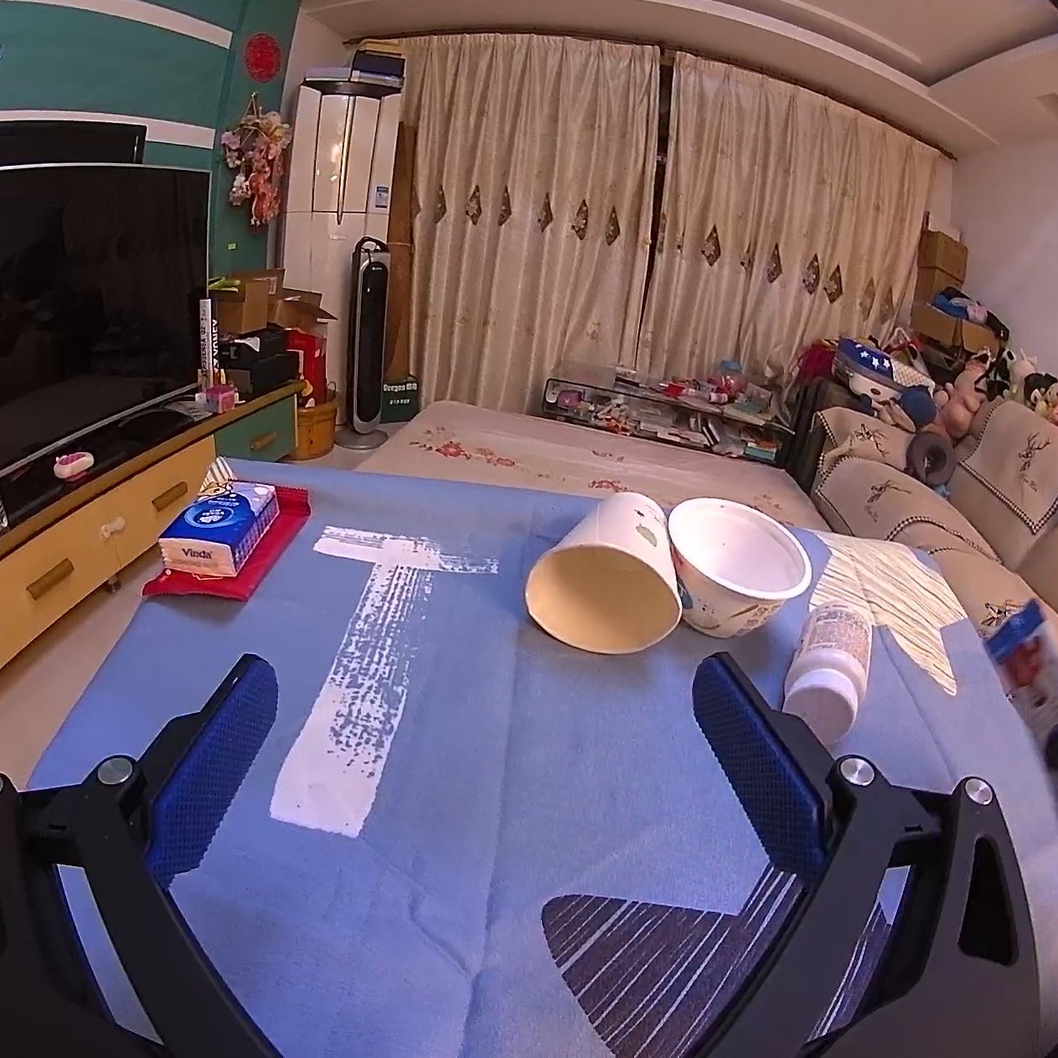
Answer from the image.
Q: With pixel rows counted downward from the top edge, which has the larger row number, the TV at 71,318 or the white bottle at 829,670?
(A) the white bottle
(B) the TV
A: A
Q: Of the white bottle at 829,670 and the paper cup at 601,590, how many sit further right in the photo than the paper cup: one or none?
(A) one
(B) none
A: A
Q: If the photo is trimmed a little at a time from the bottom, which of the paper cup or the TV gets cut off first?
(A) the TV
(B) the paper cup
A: B
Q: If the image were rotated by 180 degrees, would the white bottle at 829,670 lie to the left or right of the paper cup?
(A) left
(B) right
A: A
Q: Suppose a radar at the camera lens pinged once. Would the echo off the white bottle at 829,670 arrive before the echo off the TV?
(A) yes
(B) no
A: A
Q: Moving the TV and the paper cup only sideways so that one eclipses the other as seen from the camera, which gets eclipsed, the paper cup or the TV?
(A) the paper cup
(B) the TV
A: B
